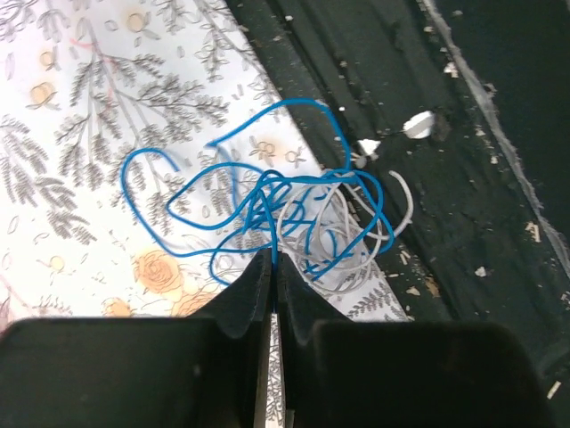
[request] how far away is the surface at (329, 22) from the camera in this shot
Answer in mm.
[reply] 179 mm
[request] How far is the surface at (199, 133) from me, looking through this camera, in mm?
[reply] 192 mm
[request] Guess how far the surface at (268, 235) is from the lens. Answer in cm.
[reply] 20.0 cm
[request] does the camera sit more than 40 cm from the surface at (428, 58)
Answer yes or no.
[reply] no
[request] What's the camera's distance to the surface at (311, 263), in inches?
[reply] 7.9 in
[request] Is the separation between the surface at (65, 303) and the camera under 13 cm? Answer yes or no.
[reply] no
